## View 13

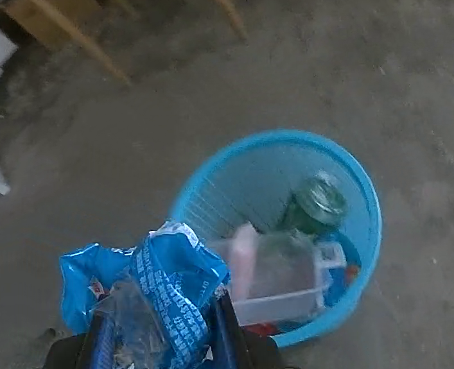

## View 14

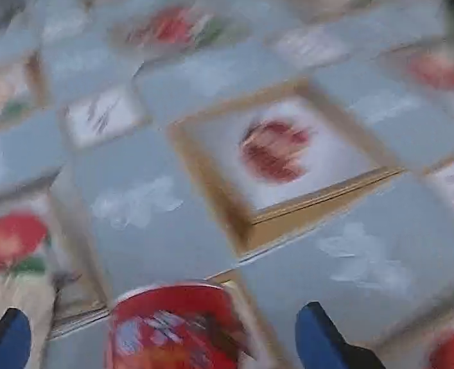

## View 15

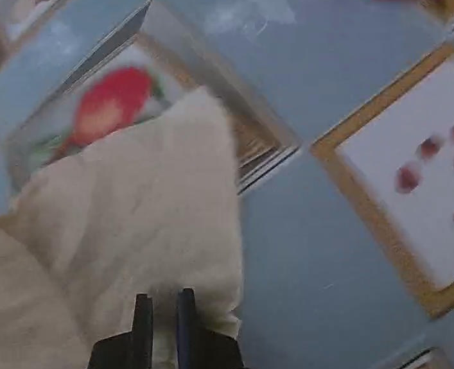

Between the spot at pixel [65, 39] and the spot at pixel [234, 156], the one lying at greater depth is the spot at pixel [65, 39].
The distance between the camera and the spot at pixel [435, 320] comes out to 4in.
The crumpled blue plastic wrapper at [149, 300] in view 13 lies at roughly 4in from the camera.
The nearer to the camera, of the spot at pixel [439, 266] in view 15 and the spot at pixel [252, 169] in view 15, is the spot at pixel [439, 266] in view 15.
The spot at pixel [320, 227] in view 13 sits 16in from the camera.
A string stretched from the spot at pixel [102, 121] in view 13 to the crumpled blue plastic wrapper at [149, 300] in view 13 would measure 38in.
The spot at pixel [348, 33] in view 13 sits 31in from the camera.
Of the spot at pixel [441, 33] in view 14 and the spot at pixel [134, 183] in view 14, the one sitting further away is the spot at pixel [441, 33] in view 14.
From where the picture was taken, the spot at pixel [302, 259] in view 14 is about 9in away.
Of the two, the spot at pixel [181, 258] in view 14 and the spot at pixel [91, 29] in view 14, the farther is the spot at pixel [91, 29] in view 14.
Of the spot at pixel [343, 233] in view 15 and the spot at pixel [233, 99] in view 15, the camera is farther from the spot at pixel [233, 99] in view 15.
